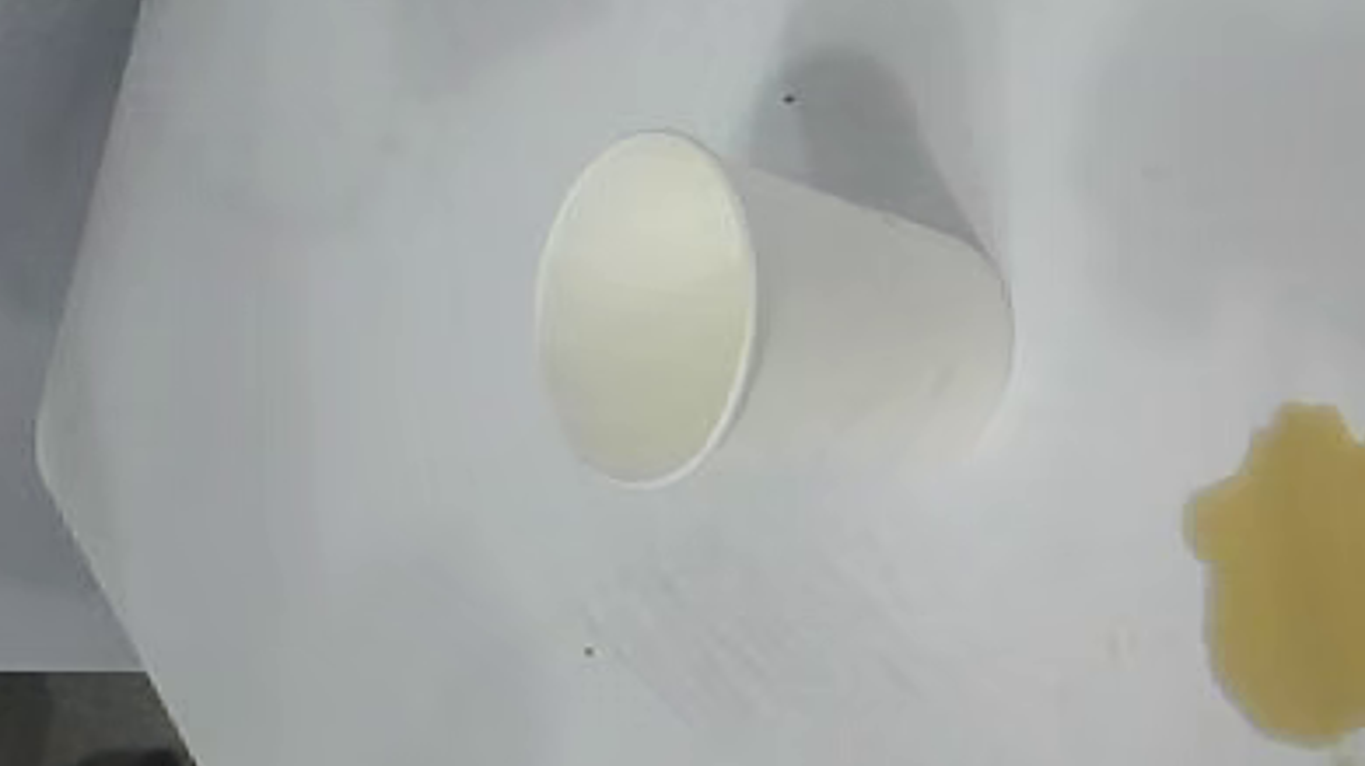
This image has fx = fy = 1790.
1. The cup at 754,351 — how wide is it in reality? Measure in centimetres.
Probably around 5.3 centimetres.
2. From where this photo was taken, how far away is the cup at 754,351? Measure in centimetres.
Roughly 31.2 centimetres from the viewpoint.
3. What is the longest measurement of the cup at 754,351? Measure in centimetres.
Maybe 9.6 centimetres.
